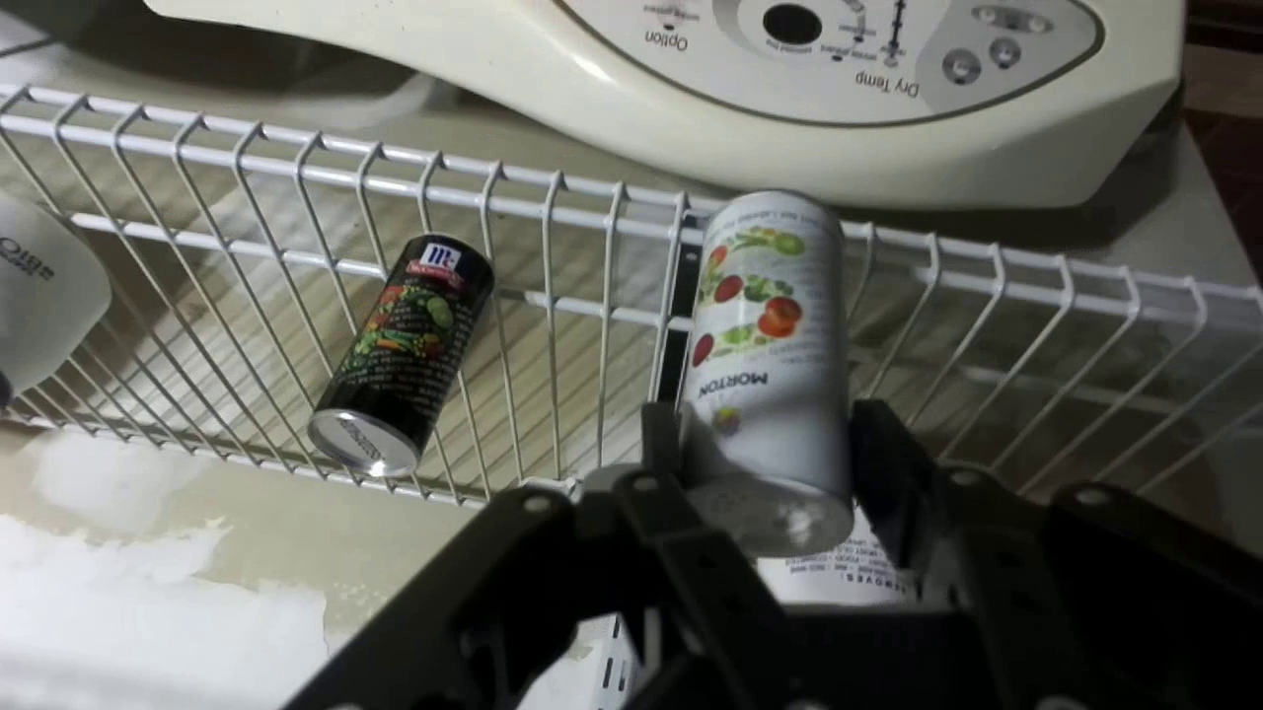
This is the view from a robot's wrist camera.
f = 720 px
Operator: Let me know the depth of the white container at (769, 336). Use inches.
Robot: 6.6 inches
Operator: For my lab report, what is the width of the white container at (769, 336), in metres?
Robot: 0.039 metres
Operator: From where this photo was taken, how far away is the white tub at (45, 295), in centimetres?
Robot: 32.1 centimetres
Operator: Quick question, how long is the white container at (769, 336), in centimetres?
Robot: 9.7 centimetres
